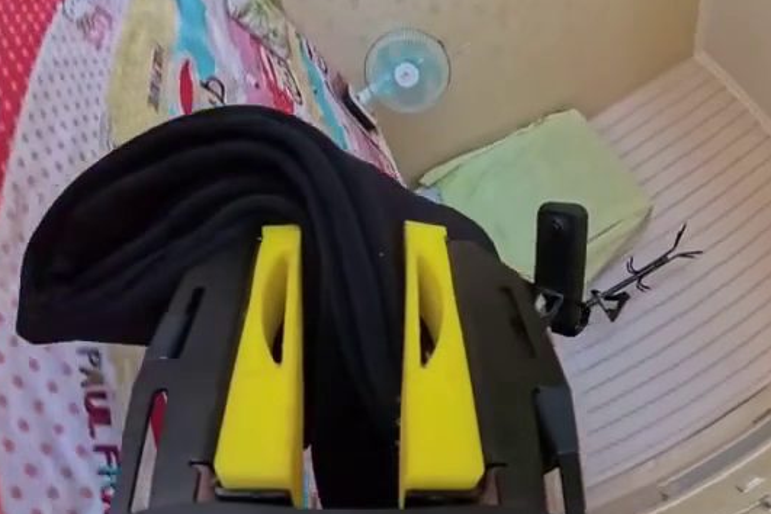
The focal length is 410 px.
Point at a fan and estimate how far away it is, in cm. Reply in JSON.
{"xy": [405, 71], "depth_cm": 154.1}
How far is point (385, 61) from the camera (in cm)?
154.4
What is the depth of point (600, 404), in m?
2.050
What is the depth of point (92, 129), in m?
0.383
